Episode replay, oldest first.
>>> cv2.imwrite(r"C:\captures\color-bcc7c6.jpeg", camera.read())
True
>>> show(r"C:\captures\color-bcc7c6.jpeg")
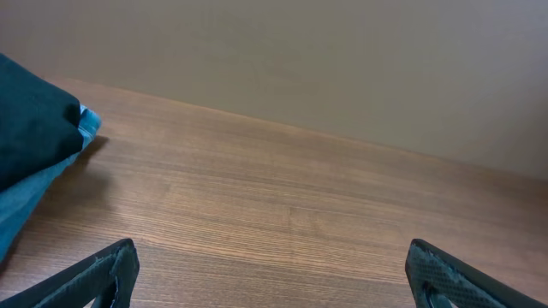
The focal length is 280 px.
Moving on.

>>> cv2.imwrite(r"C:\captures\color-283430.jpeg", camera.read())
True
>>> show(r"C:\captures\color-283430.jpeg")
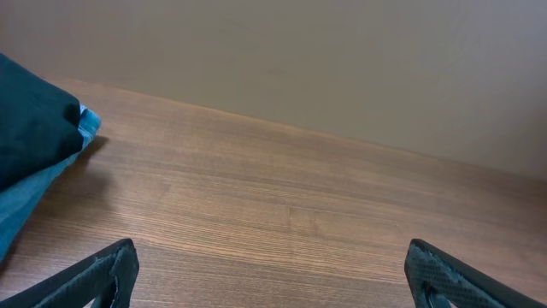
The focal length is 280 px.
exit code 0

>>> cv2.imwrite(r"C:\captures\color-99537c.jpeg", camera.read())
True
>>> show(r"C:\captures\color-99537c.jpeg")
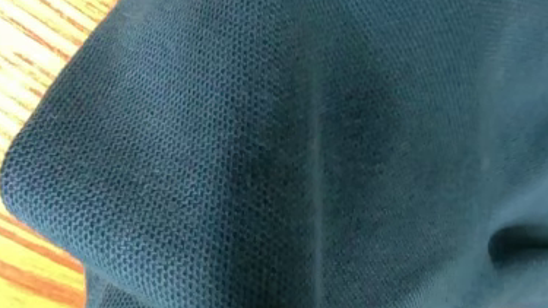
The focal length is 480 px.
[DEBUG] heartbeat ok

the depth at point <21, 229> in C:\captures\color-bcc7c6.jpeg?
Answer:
Approx. 262mm
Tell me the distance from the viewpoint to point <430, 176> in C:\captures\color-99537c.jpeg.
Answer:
Approx. 158mm
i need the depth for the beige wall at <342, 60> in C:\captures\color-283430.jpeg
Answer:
Approx. 551mm
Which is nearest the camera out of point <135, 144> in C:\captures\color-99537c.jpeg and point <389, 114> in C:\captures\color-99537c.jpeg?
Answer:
Point <135, 144> in C:\captures\color-99537c.jpeg
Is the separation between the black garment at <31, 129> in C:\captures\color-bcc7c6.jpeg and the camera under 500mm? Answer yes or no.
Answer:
Yes
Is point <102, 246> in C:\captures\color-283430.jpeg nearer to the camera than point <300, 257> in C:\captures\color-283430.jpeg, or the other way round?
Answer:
Point <102, 246> in C:\captures\color-283430.jpeg
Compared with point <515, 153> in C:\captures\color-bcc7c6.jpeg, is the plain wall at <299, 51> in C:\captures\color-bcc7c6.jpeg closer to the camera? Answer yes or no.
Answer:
Yes
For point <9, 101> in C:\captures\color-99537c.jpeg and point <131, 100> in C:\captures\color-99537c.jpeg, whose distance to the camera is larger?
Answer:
Point <9, 101> in C:\captures\color-99537c.jpeg
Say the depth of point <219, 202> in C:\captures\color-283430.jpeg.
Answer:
Approx. 359mm
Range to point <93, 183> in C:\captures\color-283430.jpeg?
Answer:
Approx. 333mm
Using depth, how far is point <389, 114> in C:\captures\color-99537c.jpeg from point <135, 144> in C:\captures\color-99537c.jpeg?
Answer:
Approx. 79mm
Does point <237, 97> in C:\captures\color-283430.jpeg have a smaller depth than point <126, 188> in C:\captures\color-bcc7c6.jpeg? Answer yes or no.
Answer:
No
